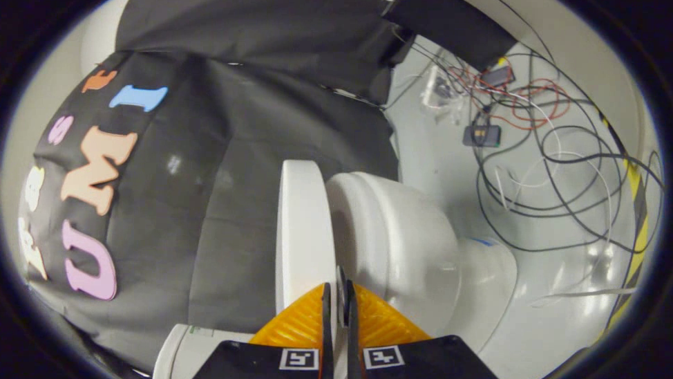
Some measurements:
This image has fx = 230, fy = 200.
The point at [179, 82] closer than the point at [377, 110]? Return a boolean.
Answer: True
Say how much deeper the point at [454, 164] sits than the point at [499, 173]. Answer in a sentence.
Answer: Subtracting the depth of the point at [499, 173] from that of the point at [454, 164] gives 5.6 inches.
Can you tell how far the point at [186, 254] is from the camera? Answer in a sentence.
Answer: Looking through the camera, the point at [186, 254] is about 21.4 inches away.
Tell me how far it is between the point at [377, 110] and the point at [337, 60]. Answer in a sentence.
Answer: The estimated distance from the point at [337, 60] to the point at [377, 110] is 13.4 inches.
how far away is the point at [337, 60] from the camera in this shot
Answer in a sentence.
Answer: The estimated depth of the point at [337, 60] from the camera is 34.3 inches.
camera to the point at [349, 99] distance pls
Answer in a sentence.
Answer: The point at [349, 99] has a depth from the camera of 39.0 inches.
